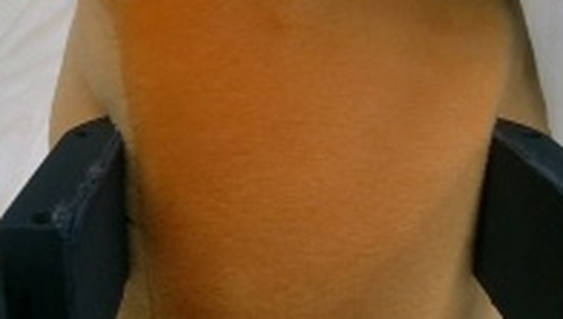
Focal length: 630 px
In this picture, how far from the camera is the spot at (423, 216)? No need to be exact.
88 mm

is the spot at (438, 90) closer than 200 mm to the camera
yes

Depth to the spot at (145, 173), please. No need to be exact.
86 mm

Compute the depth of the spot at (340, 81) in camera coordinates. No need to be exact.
83 mm

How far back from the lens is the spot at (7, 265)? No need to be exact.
69 mm

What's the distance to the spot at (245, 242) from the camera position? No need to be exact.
83 mm

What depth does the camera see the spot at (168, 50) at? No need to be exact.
82 mm

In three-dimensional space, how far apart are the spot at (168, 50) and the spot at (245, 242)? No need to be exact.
28 mm

